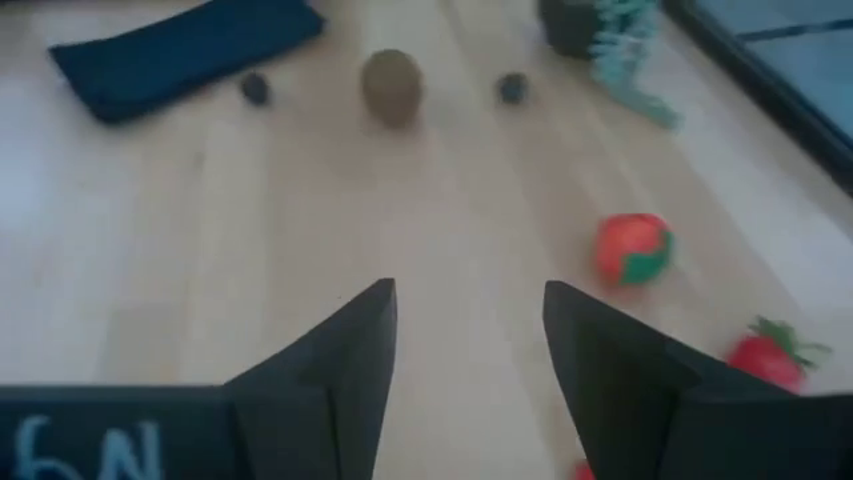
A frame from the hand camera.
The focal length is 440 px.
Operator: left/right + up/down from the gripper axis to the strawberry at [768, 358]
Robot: right: 16.9 centimeters / down: 8.1 centimeters
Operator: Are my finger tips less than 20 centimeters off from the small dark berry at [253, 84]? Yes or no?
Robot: no
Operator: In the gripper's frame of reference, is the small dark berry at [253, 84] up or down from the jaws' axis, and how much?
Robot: up: 5.1 centimeters
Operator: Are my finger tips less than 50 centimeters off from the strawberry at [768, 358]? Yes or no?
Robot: yes
